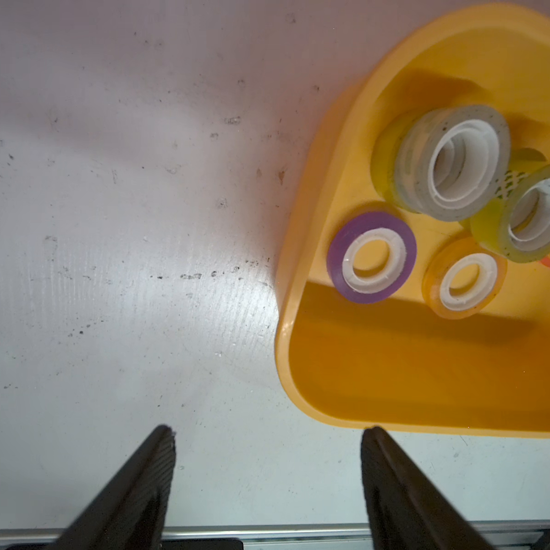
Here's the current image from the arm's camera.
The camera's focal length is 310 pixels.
Query: Which way should the camera pan to push the storage box at pixel (x=396, y=381) out of the frame as quickly as possible: right or left?
Result: left
Query: If this photo were flipped top to bottom, which half would the part of the storage box at pixel (x=396, y=381) appear in, right or left?
Result: right
Query: Told to pick the object farther right in the photo, which should the robot choose: the orange roll at pixel (x=432, y=281) or the purple roll at pixel (x=342, y=248)?
Result: the orange roll
Query: If this photo were mirrored horizontally, would the purple roll at pixel (x=342, y=248) appear to the right or left of the orange roll at pixel (x=432, y=281)?
Result: right
